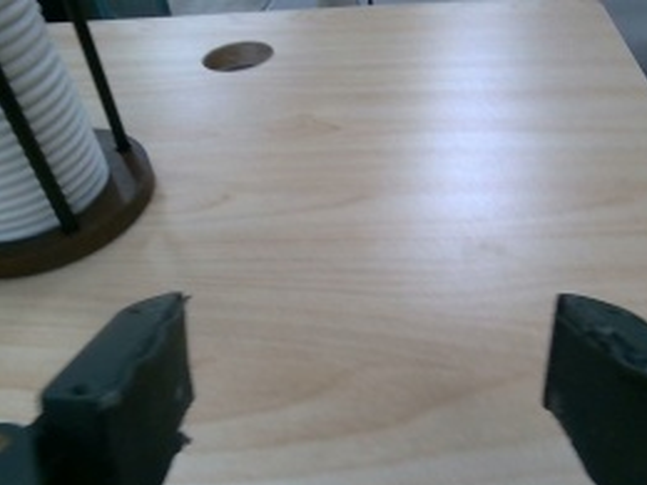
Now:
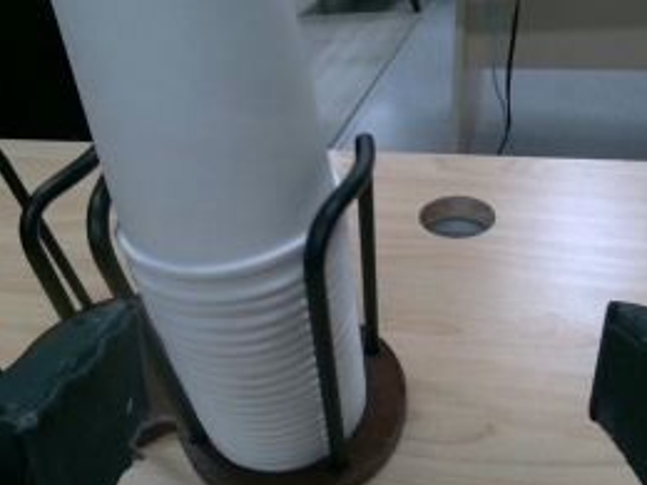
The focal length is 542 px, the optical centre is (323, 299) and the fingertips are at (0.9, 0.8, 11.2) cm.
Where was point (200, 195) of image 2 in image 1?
out of view
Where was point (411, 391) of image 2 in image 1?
[160, 182]
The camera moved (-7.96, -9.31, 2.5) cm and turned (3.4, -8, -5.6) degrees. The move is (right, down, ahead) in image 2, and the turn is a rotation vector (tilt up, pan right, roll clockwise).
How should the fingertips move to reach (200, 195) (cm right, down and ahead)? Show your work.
In image 1: out of view, so can't triangulate
Depth by eye ≈ 15.2 cm
Right of the camera = (x - centre x) · depth / focal length = (200 - 323) · 15.2 / 542 = -3.4 cm
Down from the camera = (y - centre y) · depth / focal length = (195 - 299) · 15.2 / 542 = -2.9 cm
Offset = (right, down, depth) - fingertips = (-3.4, -2.9, 15.2) - (0.9, 0.8, 11.2) = (-4.3, -3.7, 4.0) cm
Would the fingertips close on that exact spot? no
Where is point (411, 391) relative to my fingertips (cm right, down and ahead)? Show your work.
In image 1: (160, 182)
Lens distortion: small
Corrected for the turn = (160, 182) rotated by (-3.4, 8, 5.6) degrees = (251, 207)
Parallax in y = 207 - 391 = -184 px
Pixels from centre = 207 - 299 = -92 px
Depth = (focal length · move down - pixels from centre · move ahead) / parallax = (542 · (-9.31) - (-92) · 2.5) / (-184) = (-5046.02 - (-230)) / (-184) = -4816.02 / (-184) = 26.2 cm
Right of the camera = (x - centre x) · depth / focal length = (411 - 323) · 26.2 / 542 = 4.3 cm
Down from the camera = (y - centre y) · depth / focal length = (391 - 299) · 26.2 / 542 = 4.4 cm
Offset = (right, down, depth) - fingertips = (4.3, 4.4, 26.2) - (0.9, 0.8, 11.2) = (3.4, 3.6, 15.0) cm
Would the fingertips close on that exact spot? no
